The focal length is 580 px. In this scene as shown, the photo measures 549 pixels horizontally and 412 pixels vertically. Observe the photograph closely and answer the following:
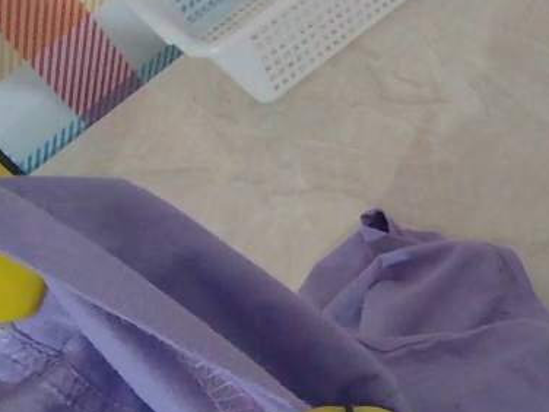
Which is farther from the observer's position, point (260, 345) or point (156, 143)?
point (156, 143)

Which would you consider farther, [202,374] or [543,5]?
[543,5]

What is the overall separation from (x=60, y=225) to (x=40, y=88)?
0.614 metres

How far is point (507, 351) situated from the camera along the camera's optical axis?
10.11 inches

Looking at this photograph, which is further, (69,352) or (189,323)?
(69,352)

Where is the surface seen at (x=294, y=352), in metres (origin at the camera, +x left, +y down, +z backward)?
(-0.005, 0.035, -0.135)

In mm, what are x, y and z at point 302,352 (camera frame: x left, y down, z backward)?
(-7, 35, -135)

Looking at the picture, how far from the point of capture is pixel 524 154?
0.417 m

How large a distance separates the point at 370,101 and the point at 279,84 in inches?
3.54

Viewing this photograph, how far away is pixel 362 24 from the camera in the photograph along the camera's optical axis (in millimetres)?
559

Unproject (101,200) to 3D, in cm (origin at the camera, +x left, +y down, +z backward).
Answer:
(4.1, -0.1, -14.3)

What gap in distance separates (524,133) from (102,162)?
16.50 inches

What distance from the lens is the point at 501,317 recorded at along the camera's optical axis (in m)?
0.301

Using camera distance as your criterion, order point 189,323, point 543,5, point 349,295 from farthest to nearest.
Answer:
point 543,5
point 349,295
point 189,323

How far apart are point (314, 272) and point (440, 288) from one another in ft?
0.407

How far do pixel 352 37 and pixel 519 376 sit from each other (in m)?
0.401

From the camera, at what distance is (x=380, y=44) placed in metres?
0.560

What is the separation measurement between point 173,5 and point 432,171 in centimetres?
38.9

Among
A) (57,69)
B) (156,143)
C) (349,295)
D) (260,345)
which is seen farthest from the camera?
(57,69)

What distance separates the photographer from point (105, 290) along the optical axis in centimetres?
11.5

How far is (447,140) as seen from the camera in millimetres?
454

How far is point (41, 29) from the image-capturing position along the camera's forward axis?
657 mm

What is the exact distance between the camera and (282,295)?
0.140 metres
